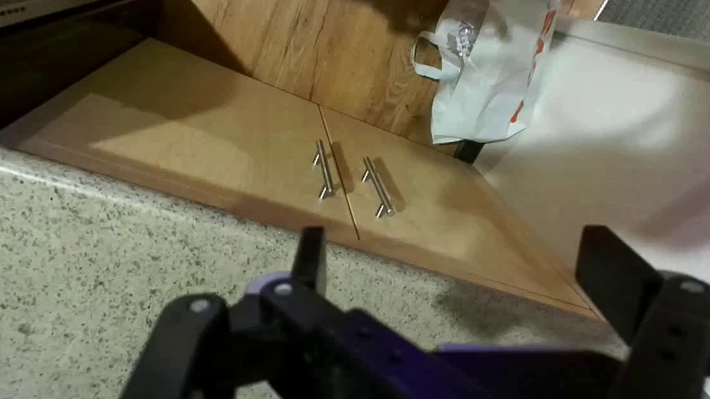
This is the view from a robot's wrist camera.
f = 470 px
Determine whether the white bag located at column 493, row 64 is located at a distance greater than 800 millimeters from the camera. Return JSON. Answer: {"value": true}
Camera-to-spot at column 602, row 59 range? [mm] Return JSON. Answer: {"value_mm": 957}
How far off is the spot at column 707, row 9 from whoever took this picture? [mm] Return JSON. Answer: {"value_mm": 1182}
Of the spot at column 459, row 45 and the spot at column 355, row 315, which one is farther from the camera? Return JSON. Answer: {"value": "spot at column 459, row 45"}
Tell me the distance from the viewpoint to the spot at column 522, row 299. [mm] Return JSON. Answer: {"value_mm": 587}
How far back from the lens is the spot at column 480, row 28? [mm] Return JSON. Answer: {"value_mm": 998}
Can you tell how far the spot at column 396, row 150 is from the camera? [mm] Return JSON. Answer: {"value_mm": 1103}
